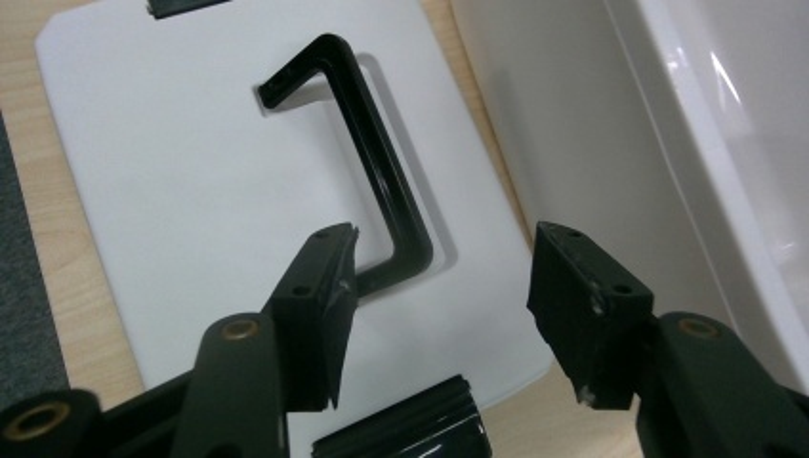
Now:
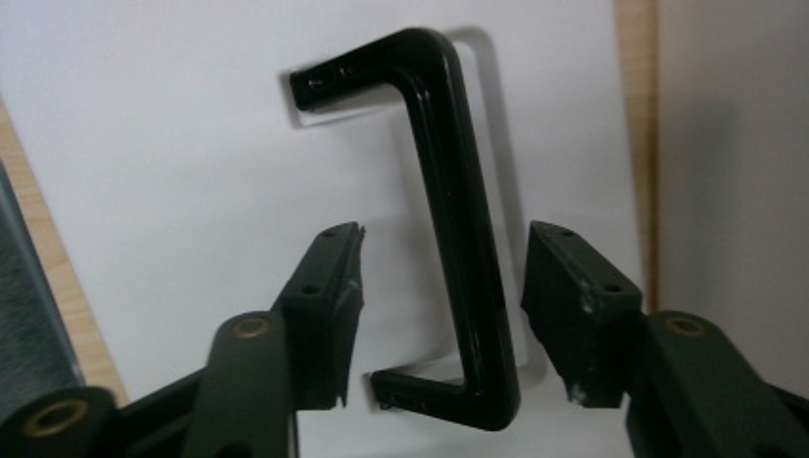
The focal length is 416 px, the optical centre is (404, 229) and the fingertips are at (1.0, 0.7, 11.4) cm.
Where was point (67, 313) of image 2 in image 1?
[60, 313]
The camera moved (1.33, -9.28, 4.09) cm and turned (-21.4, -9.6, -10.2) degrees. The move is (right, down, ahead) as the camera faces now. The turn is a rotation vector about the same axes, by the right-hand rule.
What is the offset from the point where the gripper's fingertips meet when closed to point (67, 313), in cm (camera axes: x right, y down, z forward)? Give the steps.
Same point in image 1: (60, 313)
Lens distortion: small
With the camera's turn undone = (60, 313) rotated by (21.4, 9.6, 10.2) degrees = (163, 104)
Shift in y = 104 - 313 = -209 px
Pixels from centre = 104 - 229 = -125 px
Depth = (focal length * move down - pixels from centre * move ahead) / shift = (416 * (-9.28) - (-125) * 4.09) / (-209) = (-3860.48 - (-511.25)) / (-209) = -3349.23 / (-209) = 16.0 cm
Right of the camera ~ -13.1 cm
Down from the camera ~ 3.3 cm
From the fingertips = (right, down, depth) - fingertips = (-13.1, 3.3, 16.0) - (1.0, 0.7, 11.4) = (-14.1, 2.6, 4.6) cm
Between the fingers? no
